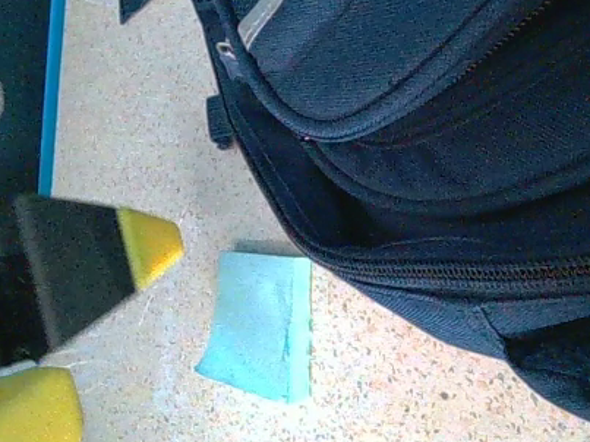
The bag @ (516, 53) is, relative to the gripper in this image, on the right.
The gripper backs away from the grey strip @ (265, 8) by moving to the right.
best vertical move in the frame to get closer to the grey strip @ (265, 8): up
